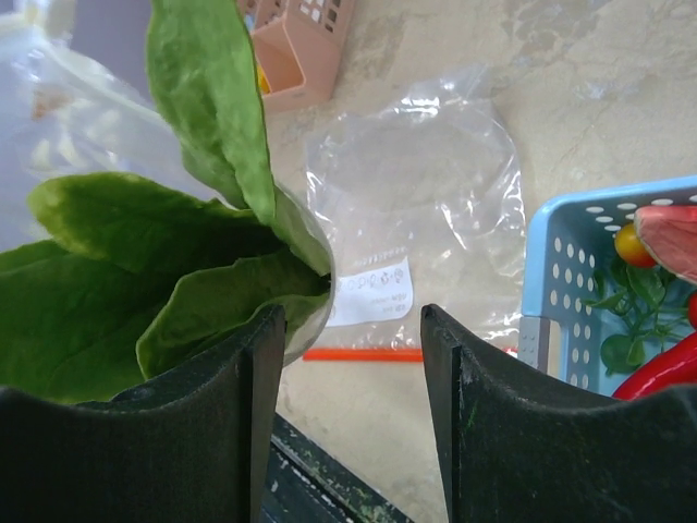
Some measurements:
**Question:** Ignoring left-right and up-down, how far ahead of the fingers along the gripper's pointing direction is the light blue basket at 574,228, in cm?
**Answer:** about 8.5 cm

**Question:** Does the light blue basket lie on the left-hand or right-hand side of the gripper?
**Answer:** right

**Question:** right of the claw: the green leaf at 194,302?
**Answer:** no

